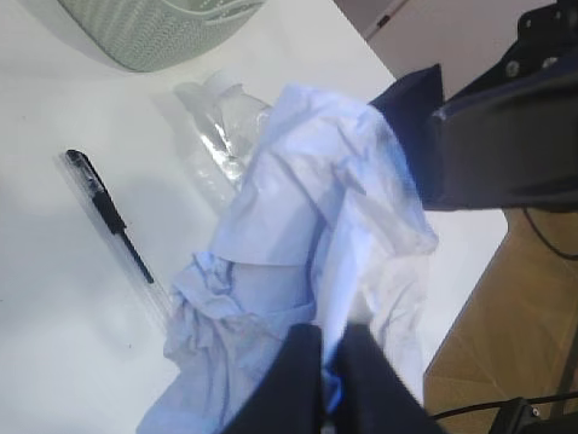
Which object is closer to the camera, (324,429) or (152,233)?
(324,429)

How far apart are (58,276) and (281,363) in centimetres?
32.6

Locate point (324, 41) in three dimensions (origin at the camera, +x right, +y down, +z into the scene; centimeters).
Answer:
(4.1, -20.2, 68.3)

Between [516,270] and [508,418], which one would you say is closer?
[508,418]

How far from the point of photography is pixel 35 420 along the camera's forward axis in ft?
1.146

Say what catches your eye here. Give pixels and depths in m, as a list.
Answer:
- paper (307,209): 0.137 m

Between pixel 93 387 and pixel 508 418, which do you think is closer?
pixel 93 387

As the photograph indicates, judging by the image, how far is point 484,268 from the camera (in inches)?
26.34

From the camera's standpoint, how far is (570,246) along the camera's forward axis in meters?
2.258

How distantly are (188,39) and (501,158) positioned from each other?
36.9cm

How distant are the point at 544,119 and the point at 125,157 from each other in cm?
36.4

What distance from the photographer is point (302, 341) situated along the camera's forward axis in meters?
0.106

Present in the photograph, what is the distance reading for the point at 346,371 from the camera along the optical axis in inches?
3.79

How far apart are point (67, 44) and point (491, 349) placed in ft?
5.076

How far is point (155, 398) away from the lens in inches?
15.44

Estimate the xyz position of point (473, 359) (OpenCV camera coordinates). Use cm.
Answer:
(51.7, 40.0, 165.2)

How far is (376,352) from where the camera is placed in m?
0.105

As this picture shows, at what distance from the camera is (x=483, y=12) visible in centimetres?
150.5
